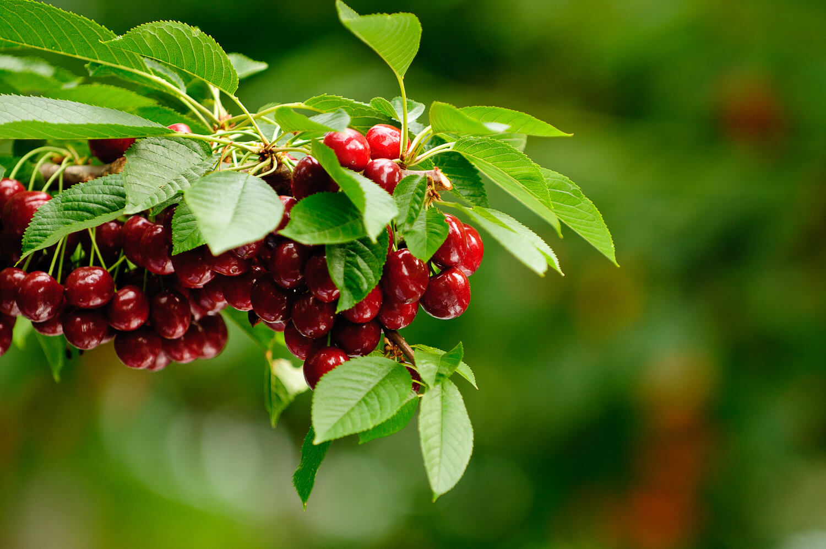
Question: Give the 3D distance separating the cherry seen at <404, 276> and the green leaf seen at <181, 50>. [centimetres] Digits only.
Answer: 15.5

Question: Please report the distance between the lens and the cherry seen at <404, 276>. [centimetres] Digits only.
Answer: 36.5

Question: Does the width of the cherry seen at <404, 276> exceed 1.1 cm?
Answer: yes

